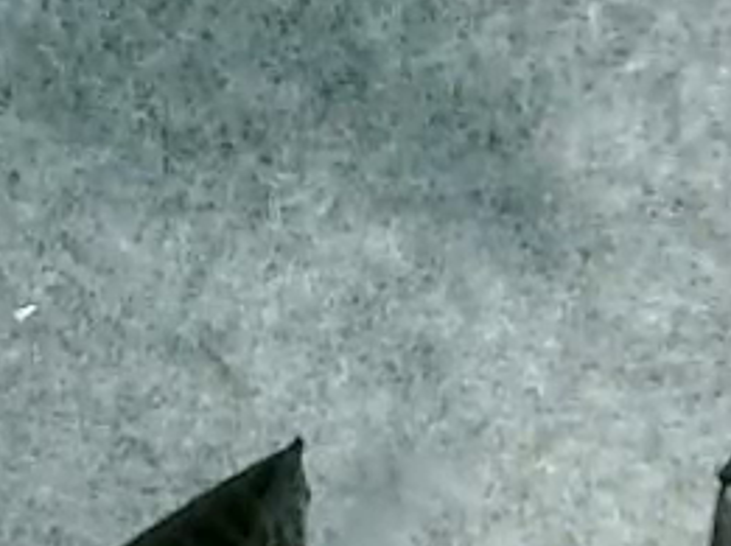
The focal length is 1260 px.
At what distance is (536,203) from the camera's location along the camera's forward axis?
153mm

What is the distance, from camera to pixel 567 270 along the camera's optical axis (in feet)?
0.50

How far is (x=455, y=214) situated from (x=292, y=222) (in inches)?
0.79

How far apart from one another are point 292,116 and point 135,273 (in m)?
0.03

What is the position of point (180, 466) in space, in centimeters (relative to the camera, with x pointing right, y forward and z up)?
(-2.4, 16.1, -2.5)

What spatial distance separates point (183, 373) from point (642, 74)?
0.07 meters

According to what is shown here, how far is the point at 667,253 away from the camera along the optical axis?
0.15 metres

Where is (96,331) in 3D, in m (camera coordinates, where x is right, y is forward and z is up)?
(-0.034, 0.161, -0.007)

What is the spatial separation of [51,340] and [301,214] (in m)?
0.04

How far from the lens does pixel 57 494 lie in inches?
6.45

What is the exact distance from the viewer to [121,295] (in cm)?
15.9

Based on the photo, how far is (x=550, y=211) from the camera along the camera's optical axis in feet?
0.50

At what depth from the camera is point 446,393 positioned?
0.16 meters

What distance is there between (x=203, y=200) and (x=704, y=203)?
61mm

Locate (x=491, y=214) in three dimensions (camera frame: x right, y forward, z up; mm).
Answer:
(15, 153, 7)

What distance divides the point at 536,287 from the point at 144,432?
0.05 meters

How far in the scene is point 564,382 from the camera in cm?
15.5

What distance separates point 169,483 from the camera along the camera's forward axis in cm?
16.2
